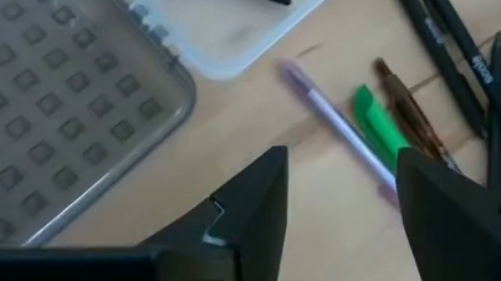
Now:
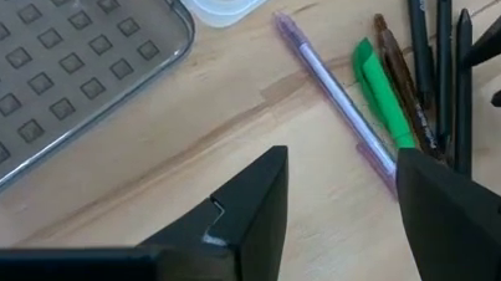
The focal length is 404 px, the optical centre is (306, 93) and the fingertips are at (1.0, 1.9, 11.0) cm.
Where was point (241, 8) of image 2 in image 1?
[244, 59]
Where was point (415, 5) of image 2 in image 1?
[430, 37]
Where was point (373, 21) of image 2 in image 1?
[375, 66]
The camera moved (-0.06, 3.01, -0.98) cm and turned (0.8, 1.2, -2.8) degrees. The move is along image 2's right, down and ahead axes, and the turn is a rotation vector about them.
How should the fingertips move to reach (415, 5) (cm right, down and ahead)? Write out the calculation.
Same point in image 1: (430, 37)
Lens distortion: small
Corrected for the turn = (430, 37) rotated by (-0.8, -1.2, 2.8) degrees = (423, 49)
Disparity in y = 49 − 5 = 44 px
Pixels from centre = 49 − 93 = -44 px
Depth = (focal length × move down − pixels from centre × move ahead) / disparity = (404 × 3.01 − (-44) × (-0.98)) / 44 = (1216.04 − 43.12) / 44 = 1172.92 / 44 = 26.7 cm
Right of the camera = (x − centre x) × depth / focal length = (415 − 306) × 26.7 / 404 = 7.2 cm
Down from the camera = (y − centre y) × depth / focal length = (5 − 93) × 26.7 / 404 = -5.8 cm
From the fingertips = (right, down, depth) − fingertips = (7.2, -5.8, 26.7) − (1.0, 1.9, 11.0) = (6.2, -7.7, 15.7) cm
Is that point where the fingertips would close? no
